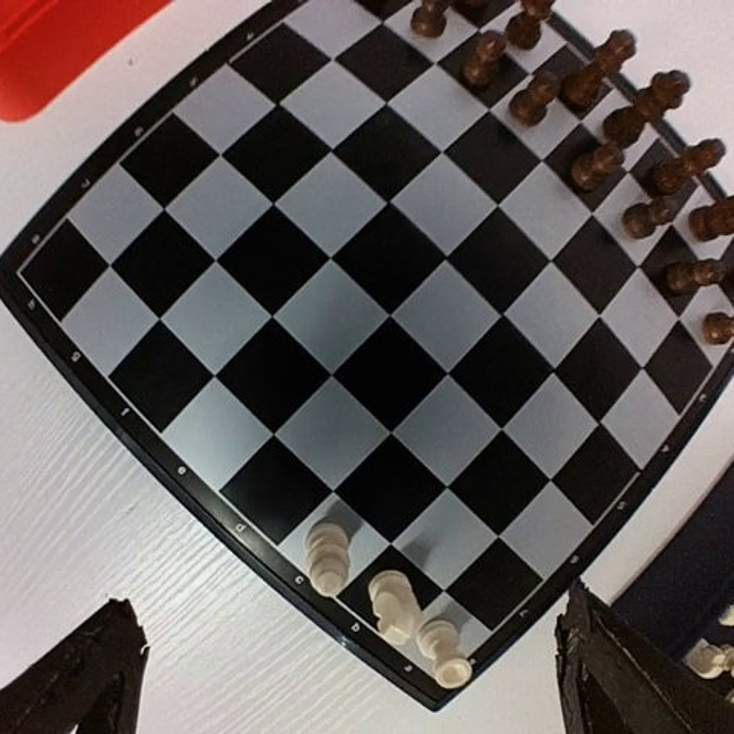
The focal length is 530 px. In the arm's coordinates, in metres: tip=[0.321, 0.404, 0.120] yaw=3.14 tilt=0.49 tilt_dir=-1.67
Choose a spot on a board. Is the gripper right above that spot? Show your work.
Board: at (332, 289)
Spot straight below the gripper: (332, 511)
Offset right in the picture ≈ 0.002 m
Offset up in the picture ≈ 0.085 m
Picture right, in the arm's axes = (cos(yaw), sin(yaw)) = (cos(3.14), sin(3.14)) = (-1.000, 0.002)
Picture up, in the arm's axes = (-sin(yaw), cos(yaw)) = (-0.002, -1.000)
Move = offset right × picture right + offset up × picture up = 0.002 × (-1.000, 0.002) + 0.085 × (-0.002, -1.000) = (-0.002, -0.085) m
Goal = tip + move = (0.321, 0.404) + (-0.002, -0.085) = (0.319, 0.319) m
Length of the move = √((-0.002)² + (-0.085)²) = 0.085 m
Lined up (within 0.02 m)? 0.085 ≥ 0.02, so no
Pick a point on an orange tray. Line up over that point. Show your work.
Orange tray: at (12, 52)
Spot straight below the gripper: (332, 511)
Offset right in the picture ≈ -0.134 m
Offset up in the picture ≈ 0.191 m
Picture right, in the arm's axes = (cos(yaw), sin(yaw)) = (cos(3.14), sin(3.14)) = (-1.000, 0.002)
Picture up, in the arm's axes = (-sin(yaw), cos(yaw)) = (-0.002, -1.000)
Move = offset right × picture right + offset up × picture up = -0.134 × (-1.000, 0.002) + 0.191 × (-0.002, -1.000) = (0.134, -0.191) m
Goal = tip + move = (0.321, 0.404) + (0.134, -0.191) = (0.455, 0.213) m
Length of the move = √(0.134² + (-0.191)²) = 0.233 m
Lined up before the move (within 0.02 m)? 0.233 ≥ 0.02, so no
